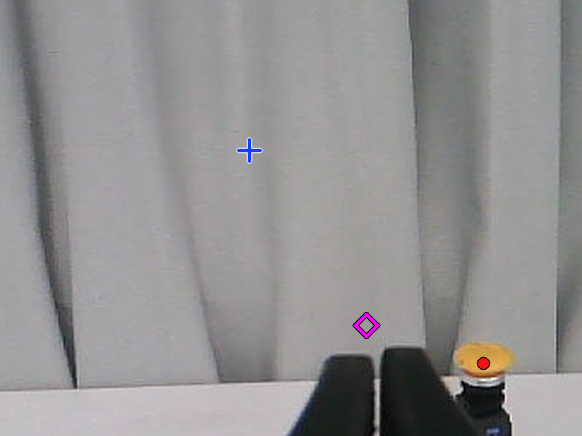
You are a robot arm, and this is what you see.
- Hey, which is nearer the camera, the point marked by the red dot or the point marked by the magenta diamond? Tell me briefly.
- The point marked by the red dot is closest.
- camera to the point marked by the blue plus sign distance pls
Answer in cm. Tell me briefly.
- Roughly 64.8 centimetres from the viewpoint.
